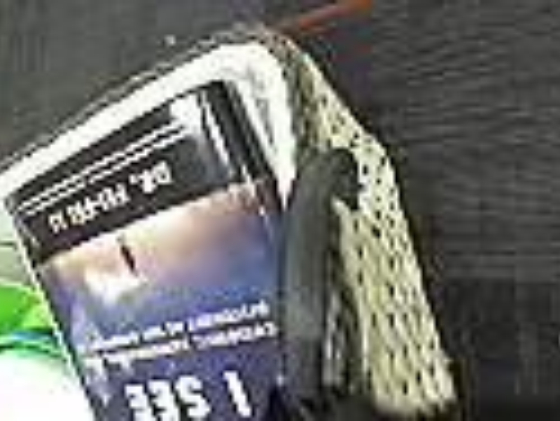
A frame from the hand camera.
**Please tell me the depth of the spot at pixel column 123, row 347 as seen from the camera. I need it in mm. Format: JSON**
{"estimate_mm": 204}

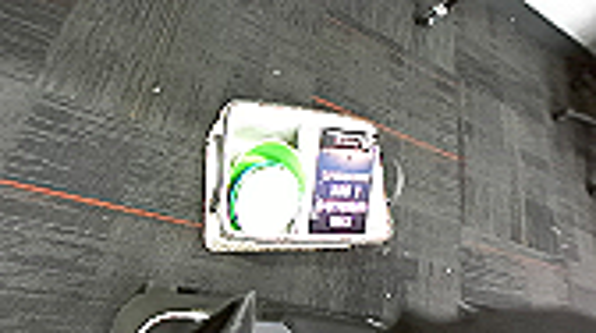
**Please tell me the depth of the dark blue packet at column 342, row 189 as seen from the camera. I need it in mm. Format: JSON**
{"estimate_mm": 726}

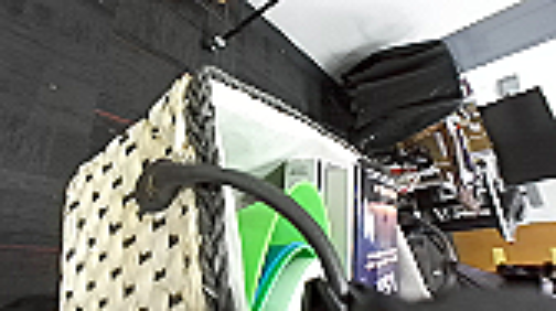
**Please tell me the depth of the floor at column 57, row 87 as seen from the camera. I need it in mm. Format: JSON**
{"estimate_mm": 902}

